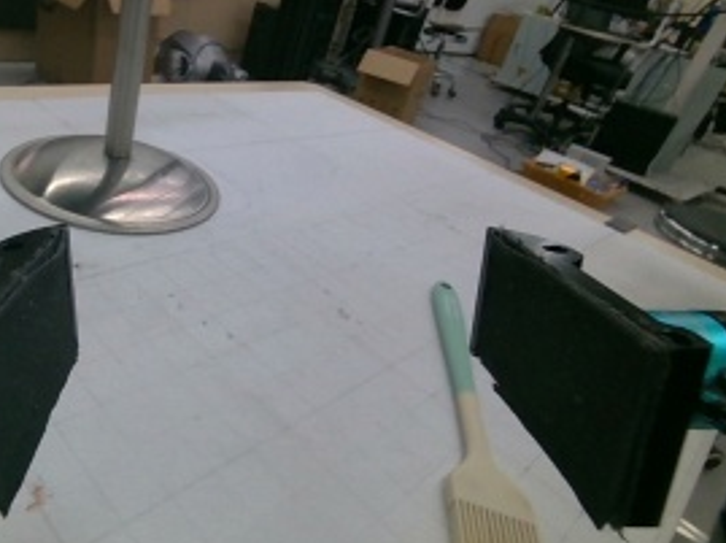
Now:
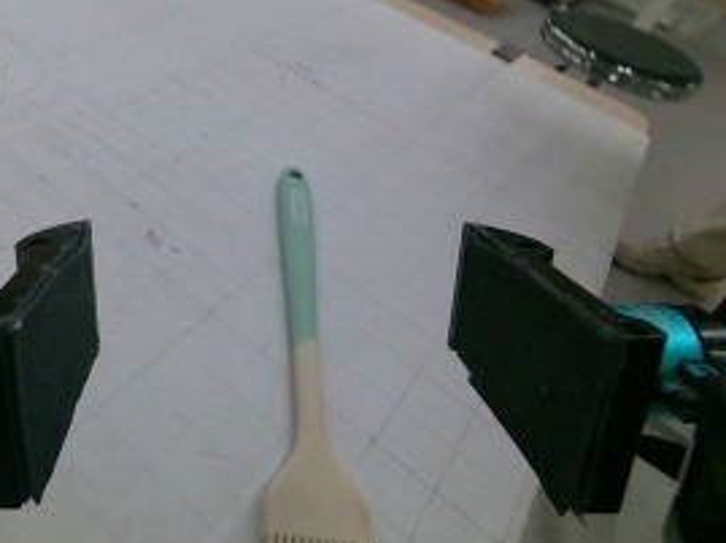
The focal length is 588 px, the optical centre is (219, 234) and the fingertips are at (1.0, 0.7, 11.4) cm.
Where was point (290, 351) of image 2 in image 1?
[454, 398]
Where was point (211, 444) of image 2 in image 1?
[402, 444]
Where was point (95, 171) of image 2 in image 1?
[296, 266]
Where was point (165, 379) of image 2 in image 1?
[364, 400]
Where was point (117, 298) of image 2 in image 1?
[321, 347]
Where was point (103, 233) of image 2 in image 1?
[306, 305]
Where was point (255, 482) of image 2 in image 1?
[438, 473]
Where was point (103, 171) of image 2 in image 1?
[302, 267]
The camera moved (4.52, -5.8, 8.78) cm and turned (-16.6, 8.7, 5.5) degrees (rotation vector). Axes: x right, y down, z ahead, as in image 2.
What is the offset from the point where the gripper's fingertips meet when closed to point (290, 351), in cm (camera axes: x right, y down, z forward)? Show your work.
In image 1: (454, 398)
Lens distortion: small
With the camera's turn undone = (454, 398) rotated by (16.6, -8.7, -5.5) degrees = (355, 203)
Disparity in y = 203 - 351 = -148 px
Pixels from centre = 203 - 234 = -31 px
Depth = (focal length * move down - pixels from centre * move ahead) / disparity = (588 * (-5.8) - (-31) * 8.78) / (-148) = (-3410.4 - (-272.18)) / (-148) = -3138.22 / (-148) = 21.2 cm
Right of the camera = (x - centre x) * depth / focal length = (290 - 219) * 21.2 / 588 = 2.6 cm
Down from the camera = (y - centre y) * depth / focal length = (351 - 234) * 21.2 / 588 = 4.2 cm
From the fingertips = (right, down, depth) - fingertips = (2.6, 4.2, 21.2) - (1.0, 0.7, 11.4) = (1.6, 3.5, 9.8) cm
Between the fingers? no
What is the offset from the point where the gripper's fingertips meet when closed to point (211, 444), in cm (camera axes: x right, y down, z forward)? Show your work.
In image 1: (402, 444)
Lens distortion: small
With the camera's turn undone = (402, 444) rotated by (16.6, -8.7, -5.5) degrees = (310, 249)
Disparity in y = 249 - 444 = -195 px
Pixels from centre = 249 - 234 = 15 px
Depth = (focal length * move down - pixels from centre * move ahead) / disparity = (588 * (-5.8) - 15 * 8.78) / (-195) = (-3410.4 - 131.7) / (-195) = -3542.1 / (-195) = 18.2 cm
Right of the camera = (x - centre x) * depth / focal length = (211 - 219) * 18.2 / 588 = -0.2 cm
Down from the camera = (y - centre y) * depth / focal length = (444 - 234) * 18.2 / 588 = 6.5 cm
From the fingertips = (right, down, depth) - fingertips = (-0.2, 6.5, 18.2) - (1.0, 0.7, 11.4) = (-1.2, 5.8, 6.8) cm
Between the fingers? no
